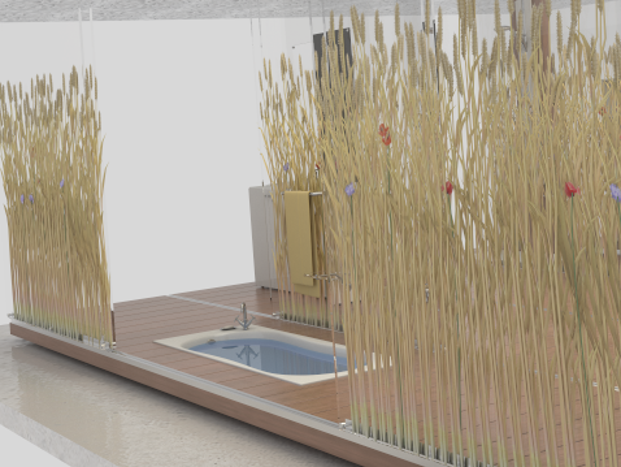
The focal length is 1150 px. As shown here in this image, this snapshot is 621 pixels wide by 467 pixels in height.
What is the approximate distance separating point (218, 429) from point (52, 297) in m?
2.39

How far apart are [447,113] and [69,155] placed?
3.65m

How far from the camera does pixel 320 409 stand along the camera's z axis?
5.25m

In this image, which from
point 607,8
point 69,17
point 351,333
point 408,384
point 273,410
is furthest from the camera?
point 69,17

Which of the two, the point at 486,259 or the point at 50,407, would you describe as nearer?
the point at 486,259

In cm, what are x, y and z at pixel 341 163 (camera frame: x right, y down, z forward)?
(12, -28, 463)

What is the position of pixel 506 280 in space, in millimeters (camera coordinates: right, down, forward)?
(649, 153, 3898)

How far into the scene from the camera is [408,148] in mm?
4250

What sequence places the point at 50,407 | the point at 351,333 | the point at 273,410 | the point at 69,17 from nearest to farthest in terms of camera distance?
1. the point at 351,333
2. the point at 273,410
3. the point at 50,407
4. the point at 69,17

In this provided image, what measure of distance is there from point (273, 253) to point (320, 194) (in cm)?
77

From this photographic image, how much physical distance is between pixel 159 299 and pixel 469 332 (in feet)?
16.8

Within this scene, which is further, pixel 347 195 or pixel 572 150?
pixel 347 195

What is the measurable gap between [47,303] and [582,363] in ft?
15.8

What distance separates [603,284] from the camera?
11.6 feet

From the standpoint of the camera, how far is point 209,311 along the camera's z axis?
8.18 m

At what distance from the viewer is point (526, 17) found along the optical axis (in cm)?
366

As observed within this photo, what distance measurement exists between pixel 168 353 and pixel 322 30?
2.77 meters

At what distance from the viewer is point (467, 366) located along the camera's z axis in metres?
4.12

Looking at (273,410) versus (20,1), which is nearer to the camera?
(273,410)

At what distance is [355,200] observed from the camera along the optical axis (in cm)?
458

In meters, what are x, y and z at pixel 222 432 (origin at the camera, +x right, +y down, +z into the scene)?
(-0.42, 0.95, 5.60)

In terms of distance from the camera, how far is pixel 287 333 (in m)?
7.10

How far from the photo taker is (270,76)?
7.39m
